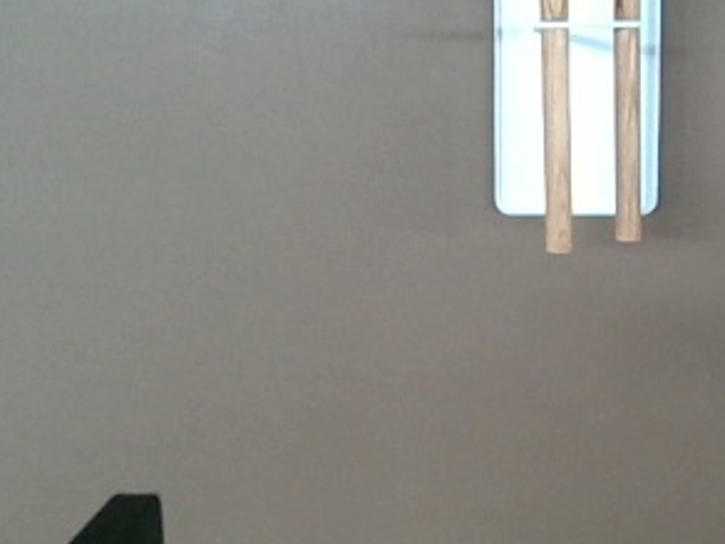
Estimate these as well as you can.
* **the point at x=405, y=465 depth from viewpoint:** 68.7cm
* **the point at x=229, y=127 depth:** 65.7cm
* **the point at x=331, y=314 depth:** 67.3cm
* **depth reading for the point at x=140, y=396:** 71.2cm
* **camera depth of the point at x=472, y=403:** 66.8cm
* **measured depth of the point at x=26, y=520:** 74.8cm
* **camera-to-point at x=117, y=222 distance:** 68.6cm
